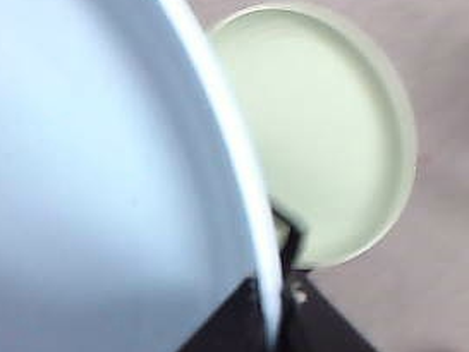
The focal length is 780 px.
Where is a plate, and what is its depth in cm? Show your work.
Location: (322, 97)
Endpoints: (286, 4), (374, 240)
Size in the image = √((374 - 286)² + (240 - 4)²) = 252 px
Actual size ≈ 18.1 cm
Distance from the camera = focal length × actual size / size in the image = 780 × 18.1 / 252 = 56.0 cm
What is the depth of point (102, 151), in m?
0.158
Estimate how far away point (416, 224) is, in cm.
65.0
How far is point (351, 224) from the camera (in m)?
0.572
